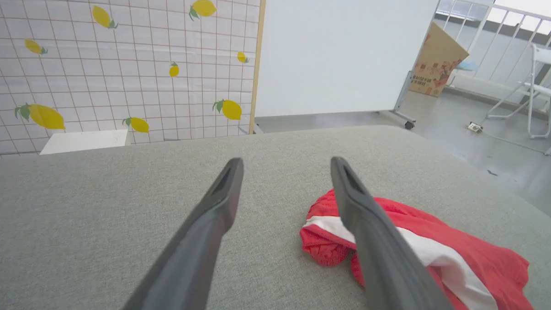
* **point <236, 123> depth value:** 95 cm
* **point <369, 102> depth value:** 143 cm
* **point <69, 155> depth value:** 31 cm
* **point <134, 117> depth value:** 78 cm
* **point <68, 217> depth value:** 23 cm
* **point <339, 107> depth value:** 134 cm
